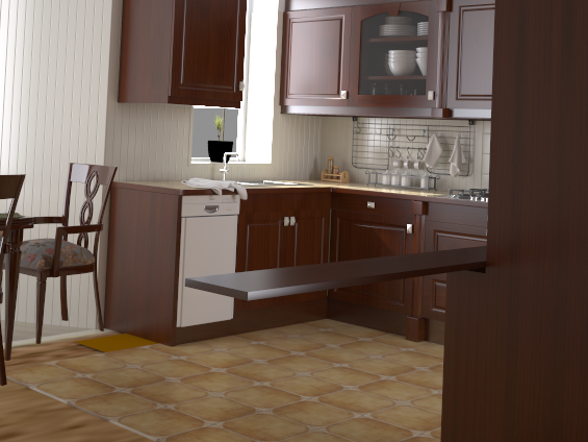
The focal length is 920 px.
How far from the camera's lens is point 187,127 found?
5551mm

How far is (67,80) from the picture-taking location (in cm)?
511

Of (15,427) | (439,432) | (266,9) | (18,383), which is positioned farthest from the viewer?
(266,9)

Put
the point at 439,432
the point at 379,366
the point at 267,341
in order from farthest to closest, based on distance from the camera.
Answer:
the point at 267,341 → the point at 379,366 → the point at 439,432

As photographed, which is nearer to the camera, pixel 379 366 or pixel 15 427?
pixel 15 427

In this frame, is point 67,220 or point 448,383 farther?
point 67,220

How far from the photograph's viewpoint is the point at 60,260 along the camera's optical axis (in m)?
3.98

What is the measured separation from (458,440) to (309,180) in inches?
143

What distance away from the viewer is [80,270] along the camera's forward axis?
4064 mm

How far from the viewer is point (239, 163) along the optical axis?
594 cm

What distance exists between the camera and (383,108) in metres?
5.59

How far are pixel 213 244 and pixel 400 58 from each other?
1.60 metres

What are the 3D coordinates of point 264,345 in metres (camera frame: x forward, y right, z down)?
(5.01, -0.16, 0.65)

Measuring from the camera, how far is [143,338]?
501 centimetres

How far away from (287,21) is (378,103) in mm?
949

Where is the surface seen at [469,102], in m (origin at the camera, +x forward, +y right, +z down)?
(5.18, 0.99, -0.66)

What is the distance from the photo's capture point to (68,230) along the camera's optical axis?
394cm

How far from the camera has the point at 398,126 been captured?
6.07 meters

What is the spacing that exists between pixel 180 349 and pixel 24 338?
840 mm

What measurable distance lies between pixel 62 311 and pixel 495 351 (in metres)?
2.40

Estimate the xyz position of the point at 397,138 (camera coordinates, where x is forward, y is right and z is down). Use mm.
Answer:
(6075, 676, -545)

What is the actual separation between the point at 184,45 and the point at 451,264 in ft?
9.03

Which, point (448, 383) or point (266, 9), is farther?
point (266, 9)
